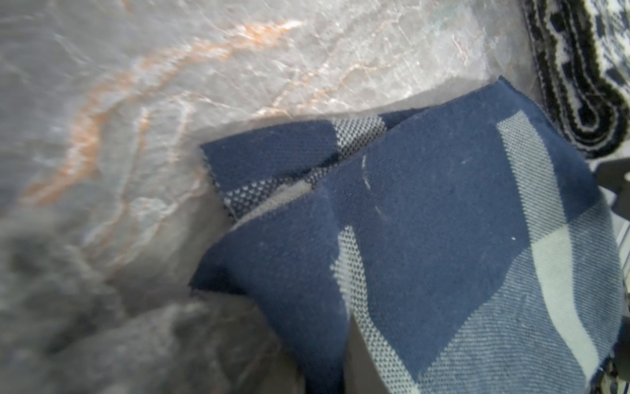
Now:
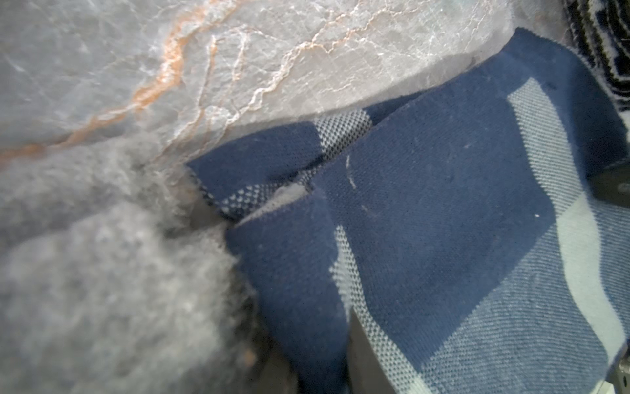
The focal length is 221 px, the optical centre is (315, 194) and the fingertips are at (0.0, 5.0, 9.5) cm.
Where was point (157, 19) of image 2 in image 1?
[62, 92]
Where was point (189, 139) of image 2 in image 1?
[106, 245]
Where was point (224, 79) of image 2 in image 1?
[157, 162]
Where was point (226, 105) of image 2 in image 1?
[160, 194]
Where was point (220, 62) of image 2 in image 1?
[153, 140]
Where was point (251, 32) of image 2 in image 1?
[196, 100]
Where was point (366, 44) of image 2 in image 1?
[337, 106]
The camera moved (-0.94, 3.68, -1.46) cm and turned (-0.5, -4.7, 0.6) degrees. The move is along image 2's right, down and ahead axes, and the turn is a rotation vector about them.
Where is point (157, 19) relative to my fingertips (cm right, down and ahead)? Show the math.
In image 1: (62, 92)
Lens distortion: small
Without the rotation = (62, 92) rotated by (0.5, 4.7, -0.6) degrees = (99, 101)
Disparity in y = 101 − 19 = 82 px
Pixels from centre = 101 − 194 = -93 px
Depth = (focal length × move down − pixels from centre × move ahead) ÷ disparity = (221 × 3.68 − (-93) × (-1.46)) ÷ 82 = (813.28 − 135.78) ÷ 82 = 677.5 ÷ 82 = 8.3 cm
Right of the camera ≈ -6.0 cm
Down from the camera ≈ -6.1 cm
From the fingertips = (right, down, depth) − fingertips = (-6.0, -6.1, 8.3) − (0.0, 5.0, 9.5) = (-6.0, -11.1, -1.2) cm
Between the fingers? no
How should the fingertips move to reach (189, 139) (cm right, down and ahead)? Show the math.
In image 1: (106, 245)
Lens distortion: small
Without the rotation = (106, 245) rotated by (0.5, 4.7, -0.6) degrees = (139, 241)
Disparity in y = 241 − 139 = 102 px
Pixels from centre = 241 − 194 = 47 px
Depth = (focal length × move down − pixels from centre × move ahead) ÷ disparity = (221 × 3.68 − 47 × (-1.46)) ÷ 102 = (813.28 − (-68.62)) ÷ 102 = 881.9 ÷ 102 = 8.6 cm
Right of the camera ≈ -5.0 cm
Down from the camera ≈ -2.0 cm
From the fingertips = (right, down, depth) − fingertips = (-5.0, -2.0, 8.6) − (0.0, 5.0, 9.5) = (-5.0, -7.0, -0.9) cm
Between the fingers? no
